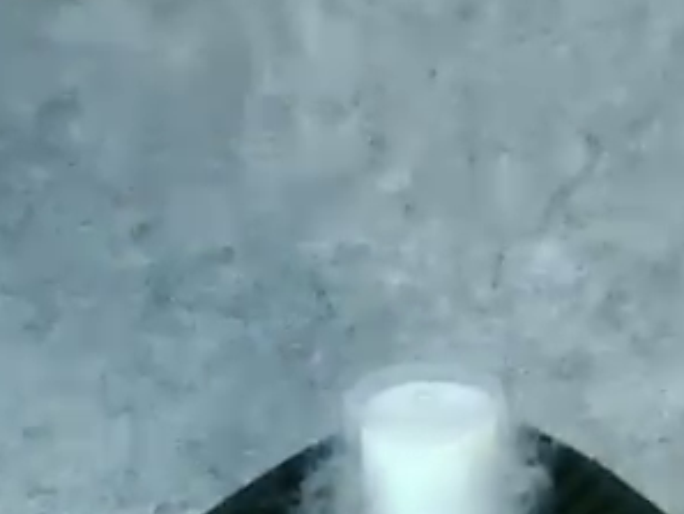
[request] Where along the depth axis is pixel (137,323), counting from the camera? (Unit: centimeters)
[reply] Roughly 14.2 cm.
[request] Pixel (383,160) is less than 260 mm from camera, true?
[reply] yes
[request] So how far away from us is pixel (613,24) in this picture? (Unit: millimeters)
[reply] That's 120 mm.
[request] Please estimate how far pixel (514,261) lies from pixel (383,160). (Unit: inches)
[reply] About 0.8 in, straight-line.
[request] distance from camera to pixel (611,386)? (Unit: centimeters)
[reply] Approximately 13.8 cm.
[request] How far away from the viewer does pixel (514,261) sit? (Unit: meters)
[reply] The camera is 0.133 m from pixel (514,261).
